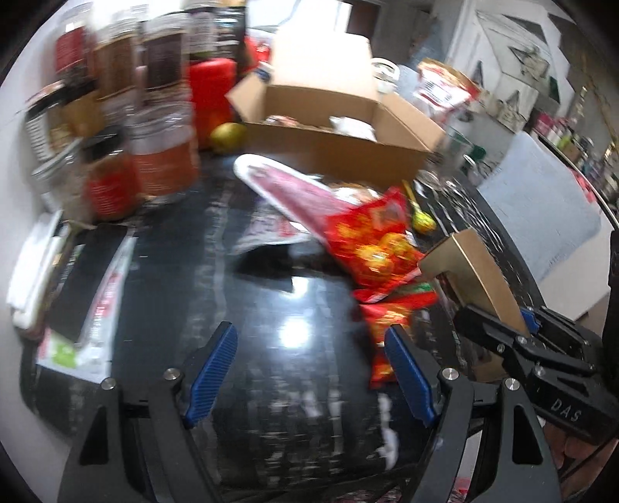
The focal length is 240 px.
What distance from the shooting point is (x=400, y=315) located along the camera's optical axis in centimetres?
17.0

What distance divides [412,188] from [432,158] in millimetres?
65

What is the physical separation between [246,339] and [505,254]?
41.3 cm

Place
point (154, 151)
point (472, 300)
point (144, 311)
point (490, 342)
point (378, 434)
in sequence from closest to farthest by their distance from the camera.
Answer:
point (490, 342)
point (472, 300)
point (378, 434)
point (144, 311)
point (154, 151)

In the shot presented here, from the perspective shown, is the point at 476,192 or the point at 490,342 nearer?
the point at 490,342

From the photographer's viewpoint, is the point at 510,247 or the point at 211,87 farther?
the point at 510,247

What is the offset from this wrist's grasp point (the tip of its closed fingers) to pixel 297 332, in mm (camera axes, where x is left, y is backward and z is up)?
(9, -57, -22)

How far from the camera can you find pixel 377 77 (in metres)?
0.55

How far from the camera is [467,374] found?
6.92 inches

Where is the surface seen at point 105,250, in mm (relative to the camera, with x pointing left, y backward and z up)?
(219, -187, 13)

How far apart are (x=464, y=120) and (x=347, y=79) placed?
6.732ft

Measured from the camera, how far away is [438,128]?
252 millimetres

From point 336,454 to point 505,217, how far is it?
80.7cm

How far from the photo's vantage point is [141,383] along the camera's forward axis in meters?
0.13

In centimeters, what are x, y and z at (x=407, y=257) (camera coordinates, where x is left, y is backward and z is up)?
(-9.1, -20.5, 0.4)

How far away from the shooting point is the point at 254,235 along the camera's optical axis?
0.20 meters

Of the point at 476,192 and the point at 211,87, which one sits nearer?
the point at 211,87

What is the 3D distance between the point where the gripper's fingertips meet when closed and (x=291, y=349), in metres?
0.06

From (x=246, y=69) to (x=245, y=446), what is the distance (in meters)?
0.57

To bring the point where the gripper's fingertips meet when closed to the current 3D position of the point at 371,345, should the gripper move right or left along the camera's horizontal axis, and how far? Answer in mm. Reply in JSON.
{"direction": "right", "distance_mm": 53}

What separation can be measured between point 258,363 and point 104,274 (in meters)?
0.18

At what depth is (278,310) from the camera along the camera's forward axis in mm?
196

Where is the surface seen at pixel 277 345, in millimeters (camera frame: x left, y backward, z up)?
(25, -178, -66)

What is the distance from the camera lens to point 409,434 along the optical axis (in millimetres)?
141

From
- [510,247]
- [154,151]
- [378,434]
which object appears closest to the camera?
[378,434]

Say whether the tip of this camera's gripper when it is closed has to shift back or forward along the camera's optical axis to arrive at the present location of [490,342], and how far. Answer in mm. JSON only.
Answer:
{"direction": "back", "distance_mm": 34}

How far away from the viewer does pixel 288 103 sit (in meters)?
0.40
